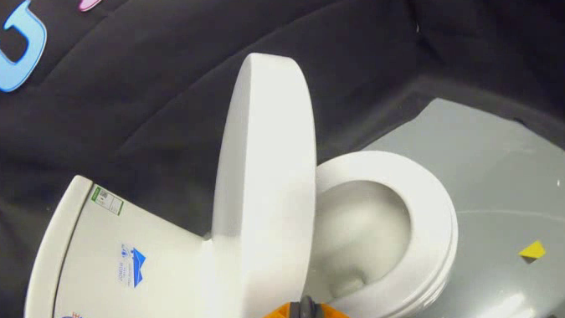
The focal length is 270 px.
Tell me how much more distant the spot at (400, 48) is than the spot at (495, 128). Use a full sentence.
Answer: The extra depth of the spot at (400, 48) over the spot at (495, 128) is 158 mm.
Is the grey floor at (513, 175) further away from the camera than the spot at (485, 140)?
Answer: nope
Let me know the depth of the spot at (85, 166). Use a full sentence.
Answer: The spot at (85, 166) has a depth from the camera of 780 mm.
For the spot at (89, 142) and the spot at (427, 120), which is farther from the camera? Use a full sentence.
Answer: Depth comparison of the spot at (89, 142) and the spot at (427, 120): the farther is the spot at (427, 120).
